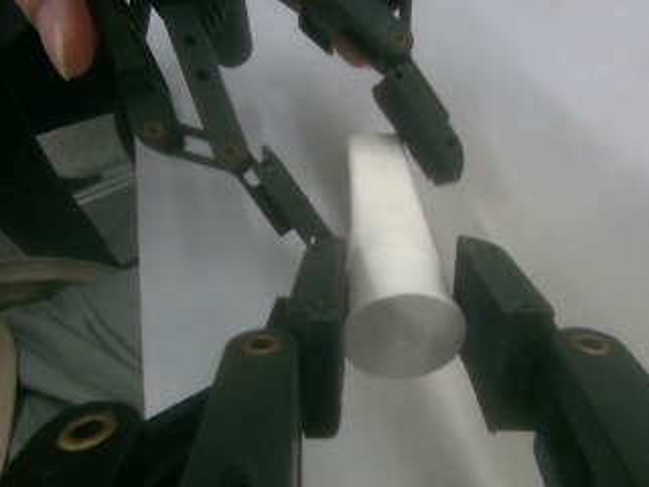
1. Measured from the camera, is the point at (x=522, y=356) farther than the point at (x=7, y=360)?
No.
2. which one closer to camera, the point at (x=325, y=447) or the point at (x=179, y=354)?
The point at (x=325, y=447).
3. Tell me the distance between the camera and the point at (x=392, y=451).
13.6 cm.
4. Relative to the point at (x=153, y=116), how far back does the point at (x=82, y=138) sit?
136.4 cm.
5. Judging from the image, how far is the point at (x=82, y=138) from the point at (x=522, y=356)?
168.5 cm.
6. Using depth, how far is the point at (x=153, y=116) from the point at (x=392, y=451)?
12.5 cm.
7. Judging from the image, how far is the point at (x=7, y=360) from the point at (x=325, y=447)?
23.0 cm.
